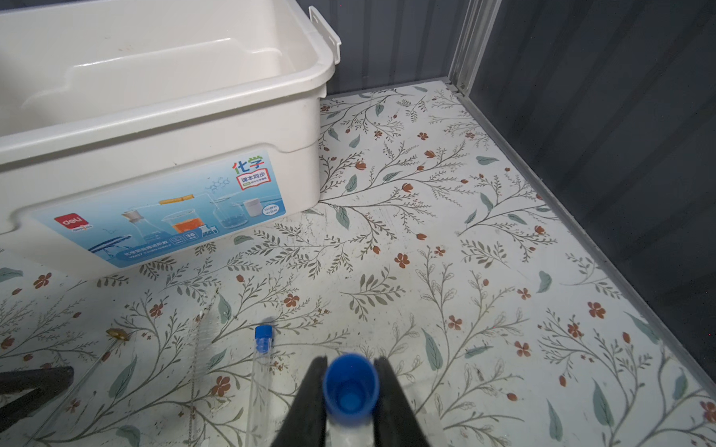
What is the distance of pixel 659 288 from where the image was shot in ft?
1.046

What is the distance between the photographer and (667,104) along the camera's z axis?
277 millimetres

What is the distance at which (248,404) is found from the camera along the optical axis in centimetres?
22.8

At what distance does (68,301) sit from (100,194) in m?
0.158

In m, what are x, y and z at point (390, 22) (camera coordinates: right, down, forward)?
(0.055, -0.322, 0.453)

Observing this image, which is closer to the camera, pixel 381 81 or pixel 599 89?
pixel 599 89

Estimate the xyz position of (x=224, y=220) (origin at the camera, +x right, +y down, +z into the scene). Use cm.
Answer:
(-14.5, -0.3, 28.5)

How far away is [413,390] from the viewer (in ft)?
0.776

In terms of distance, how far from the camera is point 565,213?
0.406 metres

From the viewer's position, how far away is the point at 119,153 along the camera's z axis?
0.603 ft

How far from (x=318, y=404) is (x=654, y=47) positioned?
43.0cm

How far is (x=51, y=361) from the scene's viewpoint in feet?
0.799

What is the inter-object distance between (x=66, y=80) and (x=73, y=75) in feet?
0.035

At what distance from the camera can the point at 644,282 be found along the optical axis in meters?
0.332

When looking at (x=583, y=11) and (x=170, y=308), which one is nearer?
(x=170, y=308)

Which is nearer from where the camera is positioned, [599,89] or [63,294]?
[63,294]

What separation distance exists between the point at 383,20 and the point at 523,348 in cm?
48.5
